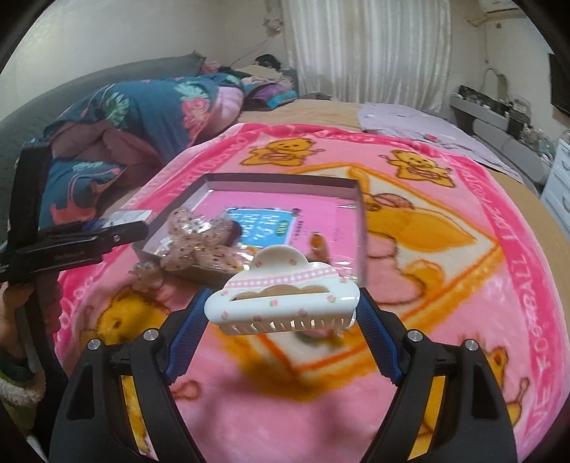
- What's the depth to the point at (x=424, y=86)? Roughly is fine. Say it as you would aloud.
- One hundred seventy-four centimetres
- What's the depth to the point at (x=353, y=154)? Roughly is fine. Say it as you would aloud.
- Fifty-three centimetres
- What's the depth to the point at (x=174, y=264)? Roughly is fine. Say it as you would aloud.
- Twenty centimetres
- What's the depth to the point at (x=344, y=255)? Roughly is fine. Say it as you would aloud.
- Twenty-seven centimetres
